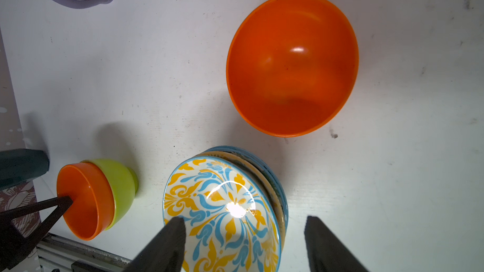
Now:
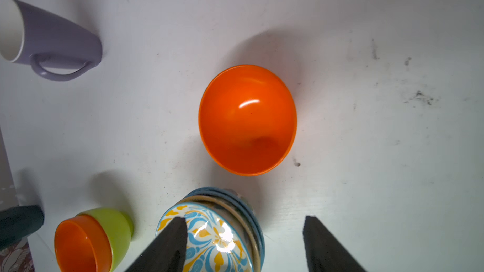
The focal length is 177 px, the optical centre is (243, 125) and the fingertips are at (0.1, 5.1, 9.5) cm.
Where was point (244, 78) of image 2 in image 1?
[296, 11]
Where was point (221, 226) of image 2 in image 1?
[237, 192]
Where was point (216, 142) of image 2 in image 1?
[245, 93]
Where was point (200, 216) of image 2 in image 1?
[214, 178]
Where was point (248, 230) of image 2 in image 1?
[274, 198]
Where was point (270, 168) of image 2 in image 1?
[307, 131]
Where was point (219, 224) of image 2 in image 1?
[236, 189]
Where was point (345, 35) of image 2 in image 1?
out of view
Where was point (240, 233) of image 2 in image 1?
[264, 199]
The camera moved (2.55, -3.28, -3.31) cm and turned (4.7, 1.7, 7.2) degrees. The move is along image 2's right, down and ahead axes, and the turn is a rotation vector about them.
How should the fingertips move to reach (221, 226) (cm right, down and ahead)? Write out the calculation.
Match in image 1: (237, 192)
Lens distortion: small
Without the rotation = (237, 192) rotated by (-4.7, -1.7, -7.2) degrees = (241, 210)
Disparity in x = 241 - 221 = 20 px
Pixels from centre = 241 - 243 = -2 px
Depth = (focal length * move right - pixels from centre * move ahead) / disparity = (177 * 2.55 - (-2) * (-3.31)) / 20 = (451.35 - 6.62) / 20 = 444.73 / 20 = 22.2 cm
Right of the camera ≈ -2.9 cm
Down from the camera ≈ 11.8 cm
Offset = (right, down, depth) - fingertips = (-2.9, 11.8, 22.2) - (0.1, 5.1, 9.5) = (-3.0, 6.7, 12.7) cm
Would closing now pinch that exact spot? no
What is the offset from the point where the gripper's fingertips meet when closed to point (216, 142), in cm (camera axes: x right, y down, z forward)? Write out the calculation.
Match in image 1: (245, 93)
Lens distortion: small, but non-square pixels can throw off triangulation
Depth ≈ 21.7 cm
Right of the camera ≈ -3.4 cm
Down from the camera ≈ 1.9 cm
Offset = (right, down, depth) - fingertips = (-3.4, 1.9, 21.7) - (0.1, 5.1, 9.5) = (-3.5, -3.2, 12.2) cm
Would closing now pinch that exact spot? no
